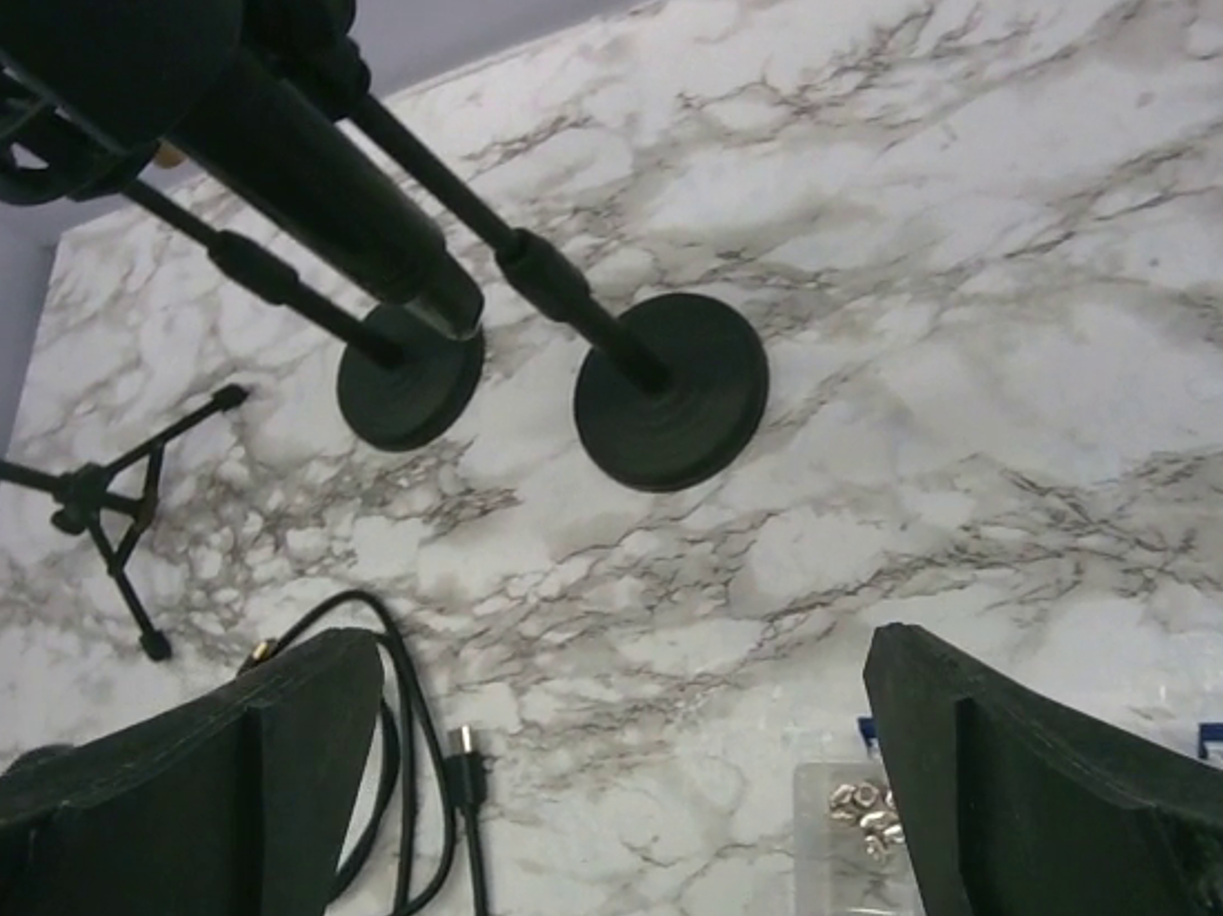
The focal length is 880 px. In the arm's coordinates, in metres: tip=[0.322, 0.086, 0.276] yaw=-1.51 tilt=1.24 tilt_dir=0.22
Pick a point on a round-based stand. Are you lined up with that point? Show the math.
Round-based stand: pixel (668, 441)
Spot straight below the gripper: (913, 751)
Error right in the image ≈ -0.103 m
Error up in the image ≈ 0.159 m
Image right, in the arm's axes = (cos(yaw), sin(yaw)) = (cos(-1.51), sin(-1.51)) = (0.061, -0.998)
Image up, in the arm's axes = (-sin(yaw), cos(yaw)) = (0.998, 0.061)
Move = error right · image right + error up · image up = -0.103 · (0.061, -0.998) + 0.159 · (0.998, 0.061) = (0.152, 0.112) m
Target = tip + move = (0.322, 0.086) + (0.152, 0.112) = (0.474, 0.198) m
Distance to move = √(0.152² + 0.112²) = 0.189 m
Lined up (within 0.02 m)? 0.189 ≥ 0.02, so no
